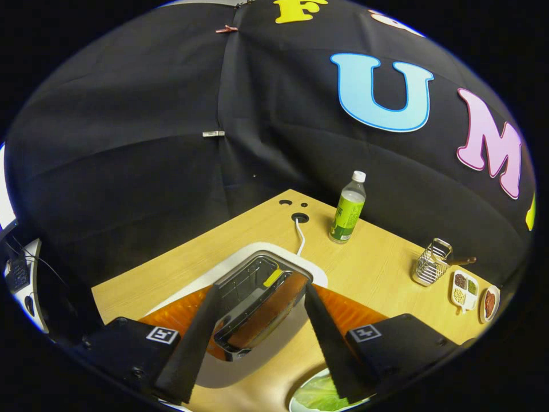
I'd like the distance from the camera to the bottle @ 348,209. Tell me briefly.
0.432 meters from the camera.
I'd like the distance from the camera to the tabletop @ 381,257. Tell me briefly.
0.422 meters from the camera.
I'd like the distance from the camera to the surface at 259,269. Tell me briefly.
0.213 meters from the camera.
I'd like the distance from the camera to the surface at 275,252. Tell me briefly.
0.222 meters from the camera.
